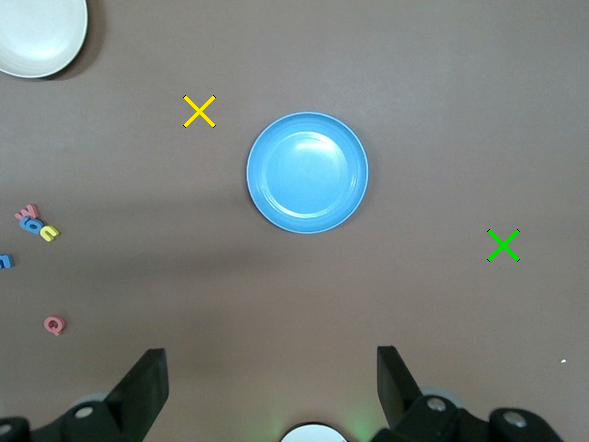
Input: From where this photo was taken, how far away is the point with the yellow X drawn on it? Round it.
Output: 58 centimetres
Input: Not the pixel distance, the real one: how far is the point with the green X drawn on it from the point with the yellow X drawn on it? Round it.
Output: 57 centimetres
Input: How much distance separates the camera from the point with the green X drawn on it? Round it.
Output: 63 centimetres
